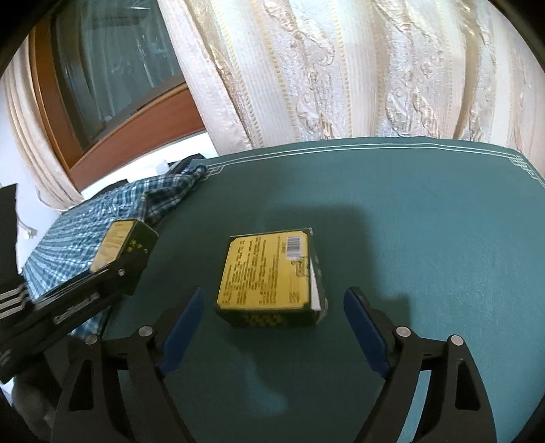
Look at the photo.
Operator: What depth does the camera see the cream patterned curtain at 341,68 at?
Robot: approx. 250 mm
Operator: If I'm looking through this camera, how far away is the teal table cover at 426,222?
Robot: approx. 168 mm
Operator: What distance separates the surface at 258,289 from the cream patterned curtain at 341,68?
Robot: approx. 343 mm
